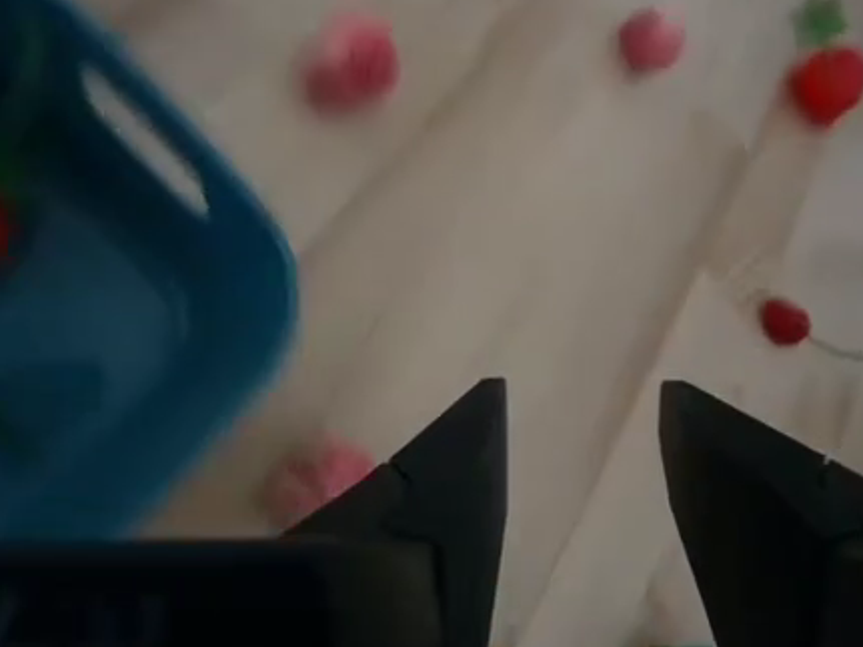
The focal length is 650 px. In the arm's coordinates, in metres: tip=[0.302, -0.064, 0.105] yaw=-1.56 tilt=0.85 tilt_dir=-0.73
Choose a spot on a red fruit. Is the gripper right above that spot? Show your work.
Red fruit: pixel (829, 79)
Spot straight below the gripper: (335, 436)
Error right in the image: about 0.256 m
Error up in the image: about 0.200 m
Image right, in the arm's axes = (cos(yaw), sin(yaw)) = (cos(-1.56), sin(-1.56)) = (0.011, -1.000)
Image up, in the arm's axes = (-sin(yaw), cos(yaw)) = (1.000, 0.011)
Move = error right * image right + error up * image up = 0.256 * (0.011, -1.000) + 0.200 * (1.000, 0.011) = (0.203, -0.254) m
New position = tip + move = (0.302, -0.064) + (0.203, -0.254) = (0.505, -0.318) m
Length of the move = sqrt(0.203^2 + (-0.254)^2) = 0.325 m
Lined up (within 0.02 m)? 0.325 >= 0.02, so no
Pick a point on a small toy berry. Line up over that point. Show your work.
Small toy berry: pixel (651, 37)
Spot straight below the gripper: (335, 436)
Error right in the image: about 0.118 m
Error up in the image: about 0.172 m
Image right, in the arm's axes = (cos(yaw), sin(yaw)) = (cos(-1.56), sin(-1.56)) = (0.011, -1.000)
Image up, in the arm's axes = (-sin(yaw), cos(yaw)) = (1.000, 0.011)
Move = error right * image right + error up * image up = 0.118 * (0.011, -1.000) + 0.172 * (1.000, 0.011) = (0.173, -0.116) m
New position = tip + move = (0.302, -0.064) + (0.173, -0.116) = (0.475, -0.180) m
Length of the move = sqrt(0.173^2 + (-0.116)^2) = 0.208 m
Already lined up (within 0.02 m)? 0.208 >= 0.02, so no
